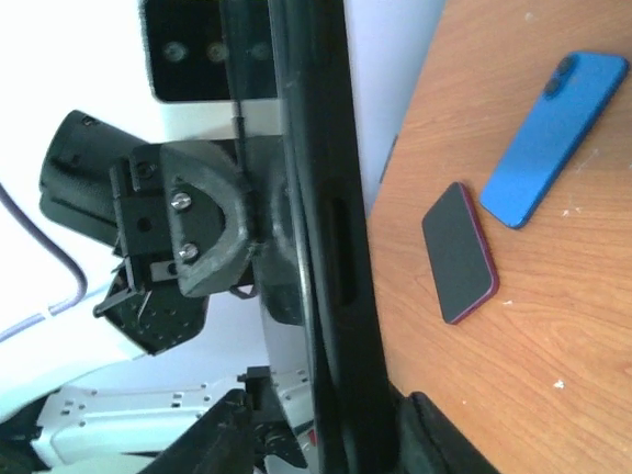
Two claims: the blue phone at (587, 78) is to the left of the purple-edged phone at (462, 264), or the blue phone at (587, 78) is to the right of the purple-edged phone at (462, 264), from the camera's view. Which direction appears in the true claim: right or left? Right
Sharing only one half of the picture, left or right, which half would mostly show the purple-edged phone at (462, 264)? Right
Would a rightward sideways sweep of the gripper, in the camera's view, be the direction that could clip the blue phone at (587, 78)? Yes
